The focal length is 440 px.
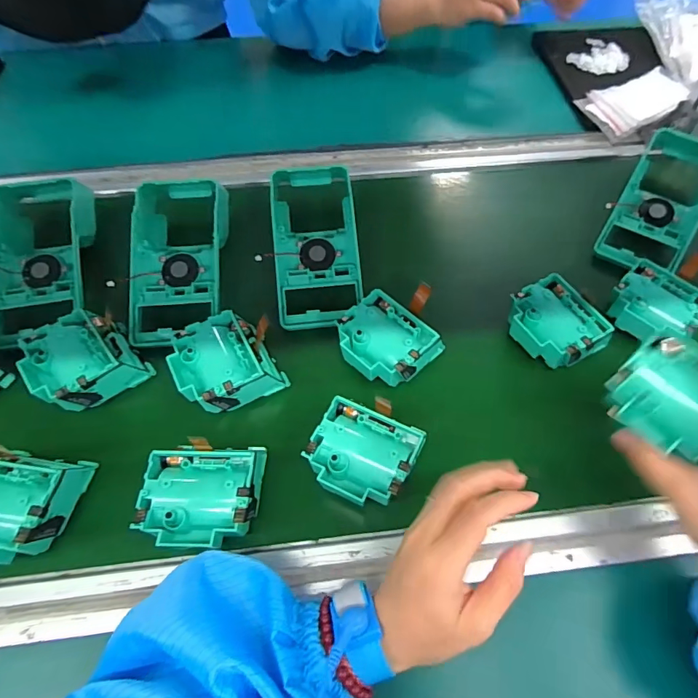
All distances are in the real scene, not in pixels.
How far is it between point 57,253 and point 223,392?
26.0cm

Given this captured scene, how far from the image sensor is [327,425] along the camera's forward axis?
1.078 ft

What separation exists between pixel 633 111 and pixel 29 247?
0.717 metres

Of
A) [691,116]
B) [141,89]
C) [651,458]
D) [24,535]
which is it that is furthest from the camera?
[141,89]

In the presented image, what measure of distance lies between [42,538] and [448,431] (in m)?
0.316

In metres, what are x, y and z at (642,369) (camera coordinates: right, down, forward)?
(0.188, 0.013, 0.273)

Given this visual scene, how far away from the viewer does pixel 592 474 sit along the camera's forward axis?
1.125ft

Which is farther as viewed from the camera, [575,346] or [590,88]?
[590,88]

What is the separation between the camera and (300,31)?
628 mm

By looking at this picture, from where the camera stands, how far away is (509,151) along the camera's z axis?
56.1 centimetres

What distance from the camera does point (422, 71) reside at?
0.756 m

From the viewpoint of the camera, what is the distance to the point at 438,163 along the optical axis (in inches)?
21.95

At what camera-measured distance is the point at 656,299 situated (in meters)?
0.384

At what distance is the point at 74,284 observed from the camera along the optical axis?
44.2 centimetres

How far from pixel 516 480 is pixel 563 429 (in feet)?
0.460

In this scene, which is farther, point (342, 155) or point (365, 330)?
point (342, 155)

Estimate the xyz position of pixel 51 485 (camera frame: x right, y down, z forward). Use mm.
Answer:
(-207, 97, 320)

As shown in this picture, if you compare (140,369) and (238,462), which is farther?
(140,369)

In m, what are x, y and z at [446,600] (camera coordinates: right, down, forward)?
(0.052, 0.133, 0.225)

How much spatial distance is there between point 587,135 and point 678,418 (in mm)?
442

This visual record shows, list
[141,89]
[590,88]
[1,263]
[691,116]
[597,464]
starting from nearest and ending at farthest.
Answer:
[597,464] < [1,263] < [691,116] < [590,88] < [141,89]

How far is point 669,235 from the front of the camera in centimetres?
45.1

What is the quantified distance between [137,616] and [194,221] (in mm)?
412
